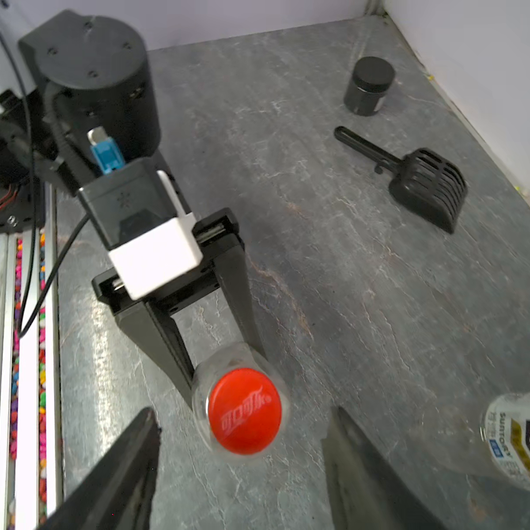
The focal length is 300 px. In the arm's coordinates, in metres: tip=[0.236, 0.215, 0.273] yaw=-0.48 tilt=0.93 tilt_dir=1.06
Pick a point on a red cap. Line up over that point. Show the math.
Red cap: pixel (244, 403)
Going straight down, the gripper lands at: (238, 425)
Error right in the image ≈ 0.002 m
Error up in the image ≈ 0.007 m
Image right, in the arm's axes = (cos(yaw), sin(yaw)) = (cos(-0.48), sin(-0.48)) = (0.887, -0.462)
Image up, in the arm's axes = (-sin(yaw), cos(yaw)) = (0.462, 0.887)
Move = error right · image right + error up · image up = 0.002 · (0.887, -0.462) + 0.007 · (0.462, 0.887) = (0.005, 0.005) m
Goal = tip + move = (0.236, 0.215) + (0.005, 0.005) = (0.241, 0.220) m
Distance to move = √(0.005² + 0.005²) = 0.007 m
Lined up to begin with (within 0.02 m)? 0.007 < 0.02, so yes
